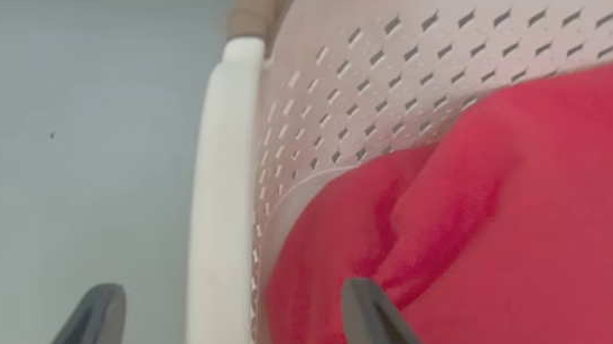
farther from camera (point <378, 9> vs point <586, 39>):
Point <586, 39>
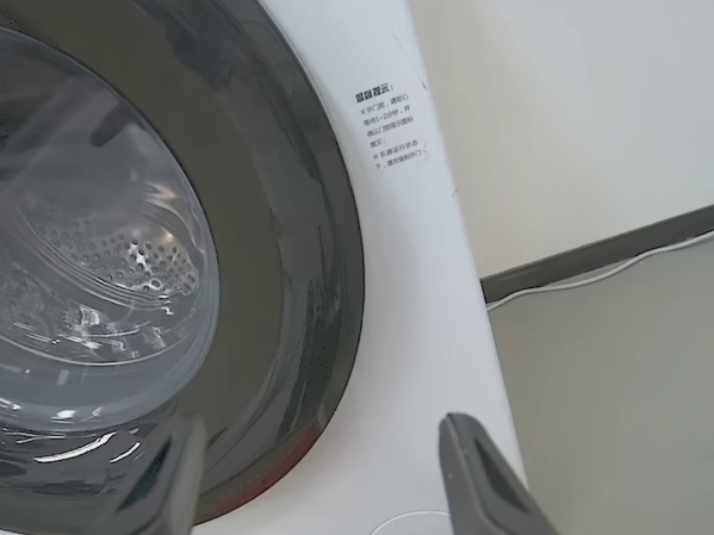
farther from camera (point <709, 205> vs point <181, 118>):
Point <709, 205>
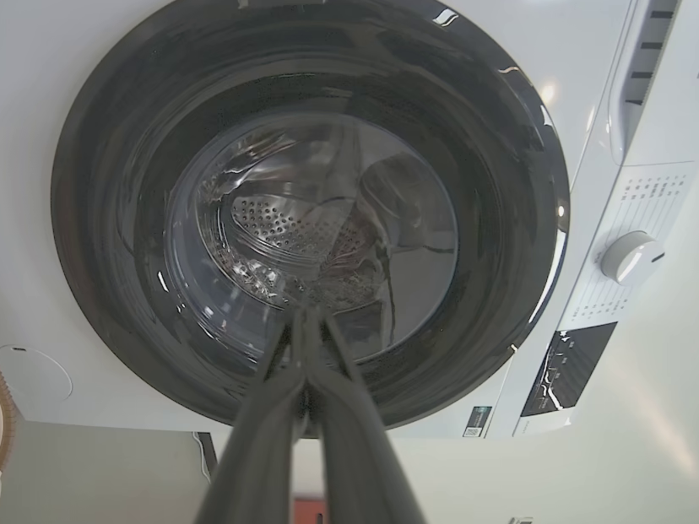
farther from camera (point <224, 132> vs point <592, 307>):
Point <592, 307>
